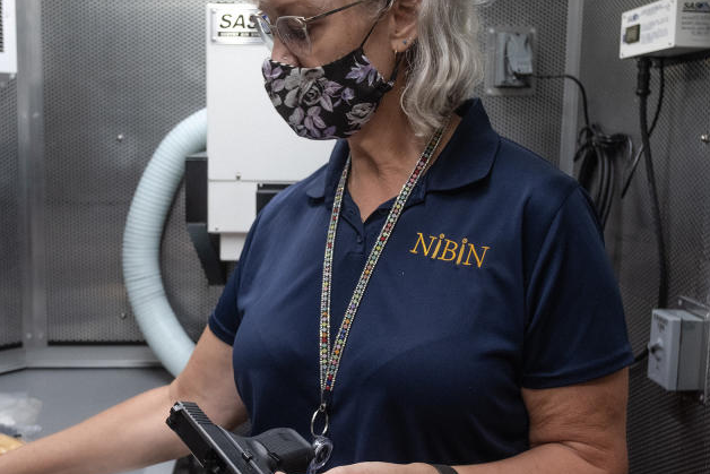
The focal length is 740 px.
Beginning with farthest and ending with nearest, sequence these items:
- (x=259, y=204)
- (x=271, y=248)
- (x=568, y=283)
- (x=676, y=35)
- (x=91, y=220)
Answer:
1. (x=91, y=220)
2. (x=259, y=204)
3. (x=676, y=35)
4. (x=271, y=248)
5. (x=568, y=283)

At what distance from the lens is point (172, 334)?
77.3 inches

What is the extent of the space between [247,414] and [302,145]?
83 centimetres

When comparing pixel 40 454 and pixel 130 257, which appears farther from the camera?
pixel 130 257

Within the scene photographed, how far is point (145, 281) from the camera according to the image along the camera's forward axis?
6.48 feet

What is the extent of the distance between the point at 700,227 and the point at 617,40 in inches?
22.5

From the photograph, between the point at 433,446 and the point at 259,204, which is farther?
the point at 259,204

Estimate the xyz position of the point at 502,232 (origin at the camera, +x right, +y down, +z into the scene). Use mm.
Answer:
(160, -5, 825)

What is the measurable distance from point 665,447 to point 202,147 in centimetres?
129

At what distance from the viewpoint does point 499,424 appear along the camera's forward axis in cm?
84

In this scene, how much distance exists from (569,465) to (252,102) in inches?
46.5

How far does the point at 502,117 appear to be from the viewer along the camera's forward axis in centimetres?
211

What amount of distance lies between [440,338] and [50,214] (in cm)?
161

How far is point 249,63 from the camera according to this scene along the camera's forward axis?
1.73 m

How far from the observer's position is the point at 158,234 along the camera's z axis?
1.98 meters

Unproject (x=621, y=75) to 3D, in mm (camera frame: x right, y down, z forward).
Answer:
(610, -372, 1774)

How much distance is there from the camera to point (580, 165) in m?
1.97

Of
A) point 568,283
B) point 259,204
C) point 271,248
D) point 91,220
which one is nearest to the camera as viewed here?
point 568,283

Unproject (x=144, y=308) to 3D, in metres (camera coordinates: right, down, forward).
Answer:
(-0.58, 0.19, 1.97)

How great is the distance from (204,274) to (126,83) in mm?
587

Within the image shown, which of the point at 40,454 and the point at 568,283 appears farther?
the point at 40,454

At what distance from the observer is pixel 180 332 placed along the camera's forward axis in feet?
6.50

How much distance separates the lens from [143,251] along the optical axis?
1.97 meters
